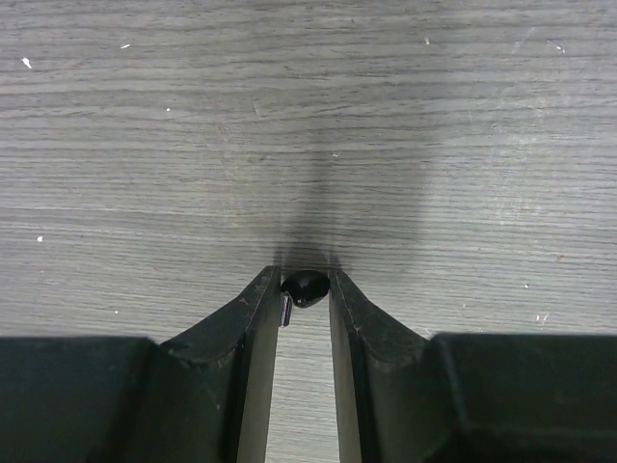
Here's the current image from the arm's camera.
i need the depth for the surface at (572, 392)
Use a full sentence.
In this image, the depth of the surface at (572, 392) is roughly 32 millimetres.
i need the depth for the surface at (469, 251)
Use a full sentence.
In this image, the depth of the surface at (469, 251) is roughly 137 millimetres.
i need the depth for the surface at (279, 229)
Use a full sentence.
In this image, the depth of the surface at (279, 229) is roughly 143 millimetres.
